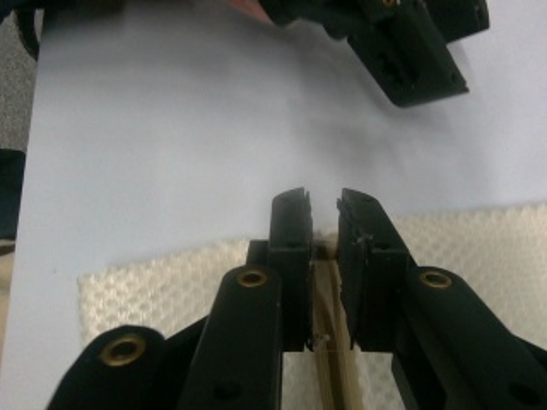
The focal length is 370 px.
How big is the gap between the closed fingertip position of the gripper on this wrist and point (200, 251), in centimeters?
4.6

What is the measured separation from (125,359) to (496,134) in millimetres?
166

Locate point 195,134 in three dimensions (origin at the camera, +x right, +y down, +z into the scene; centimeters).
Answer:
(-3.2, -3.0, 15.6)

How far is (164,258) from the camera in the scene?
13.4 cm

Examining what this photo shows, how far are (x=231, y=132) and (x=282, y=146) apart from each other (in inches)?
0.88

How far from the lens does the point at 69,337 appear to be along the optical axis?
0.127 m

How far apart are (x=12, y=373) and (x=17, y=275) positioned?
0.032 meters

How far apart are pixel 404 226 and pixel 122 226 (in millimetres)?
106

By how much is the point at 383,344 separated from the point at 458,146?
4.44 inches

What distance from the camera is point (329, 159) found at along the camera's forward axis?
152mm

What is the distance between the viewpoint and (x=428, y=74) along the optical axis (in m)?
0.115

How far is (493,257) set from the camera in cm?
13.5

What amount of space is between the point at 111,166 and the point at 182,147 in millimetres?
28

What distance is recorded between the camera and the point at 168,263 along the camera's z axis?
133 mm

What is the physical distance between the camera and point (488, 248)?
0.136 metres

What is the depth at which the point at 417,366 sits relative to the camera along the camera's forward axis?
6.2 cm

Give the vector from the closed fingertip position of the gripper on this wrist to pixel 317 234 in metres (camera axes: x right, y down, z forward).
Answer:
(0.003, 0.004, 0.019)

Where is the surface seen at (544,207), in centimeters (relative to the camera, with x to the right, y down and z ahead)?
(10.7, 0.1, 14.3)

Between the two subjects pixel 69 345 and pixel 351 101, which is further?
pixel 351 101

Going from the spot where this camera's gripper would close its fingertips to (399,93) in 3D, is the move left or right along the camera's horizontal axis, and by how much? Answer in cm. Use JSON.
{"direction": "right", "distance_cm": 3.0}

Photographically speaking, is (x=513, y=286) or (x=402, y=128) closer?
(x=513, y=286)

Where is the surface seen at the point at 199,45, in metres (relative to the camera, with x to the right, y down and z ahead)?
(-0.034, -0.074, 0.172)

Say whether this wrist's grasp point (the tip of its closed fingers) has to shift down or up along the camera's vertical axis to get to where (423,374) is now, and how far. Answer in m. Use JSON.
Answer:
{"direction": "down", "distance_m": 0.022}

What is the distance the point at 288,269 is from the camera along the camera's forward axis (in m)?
0.072
